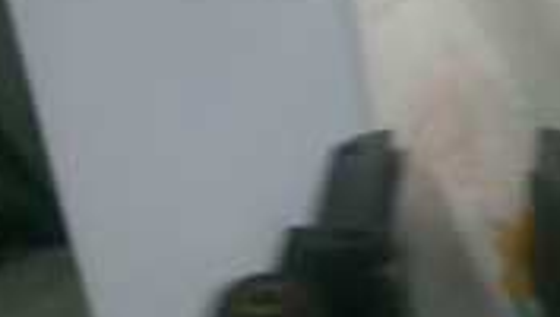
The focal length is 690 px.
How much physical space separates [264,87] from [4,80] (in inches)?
7.20

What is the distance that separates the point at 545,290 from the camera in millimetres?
84

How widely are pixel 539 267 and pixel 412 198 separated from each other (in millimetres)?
22

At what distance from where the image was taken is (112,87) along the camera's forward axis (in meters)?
0.149

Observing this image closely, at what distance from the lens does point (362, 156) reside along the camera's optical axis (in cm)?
9.5

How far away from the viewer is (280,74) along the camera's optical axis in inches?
5.54

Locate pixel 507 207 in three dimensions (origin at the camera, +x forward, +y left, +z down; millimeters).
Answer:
(95, -33, 7)

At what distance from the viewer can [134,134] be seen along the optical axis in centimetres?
14.3

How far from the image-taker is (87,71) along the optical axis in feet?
0.503

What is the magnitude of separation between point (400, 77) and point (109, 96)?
64 mm

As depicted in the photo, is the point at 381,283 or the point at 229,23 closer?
the point at 381,283

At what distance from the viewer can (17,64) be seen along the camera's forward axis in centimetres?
29.0

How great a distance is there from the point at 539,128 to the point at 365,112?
3.1 cm

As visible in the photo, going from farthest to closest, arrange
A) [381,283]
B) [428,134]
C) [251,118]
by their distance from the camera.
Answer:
[251,118] → [428,134] → [381,283]

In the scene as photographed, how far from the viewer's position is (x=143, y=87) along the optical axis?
0.147 m

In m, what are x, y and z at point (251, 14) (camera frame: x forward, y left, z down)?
(0.150, 0.005, -0.031)

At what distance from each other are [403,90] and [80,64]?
0.075 m

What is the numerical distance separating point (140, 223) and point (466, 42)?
0.223ft

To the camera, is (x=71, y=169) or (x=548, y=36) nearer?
(x=548, y=36)

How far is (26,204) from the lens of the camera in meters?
0.294

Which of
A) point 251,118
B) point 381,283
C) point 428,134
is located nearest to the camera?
point 381,283

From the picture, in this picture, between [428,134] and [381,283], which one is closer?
[381,283]

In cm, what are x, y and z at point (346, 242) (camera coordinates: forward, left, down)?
(7.5, -0.8, 0.9)
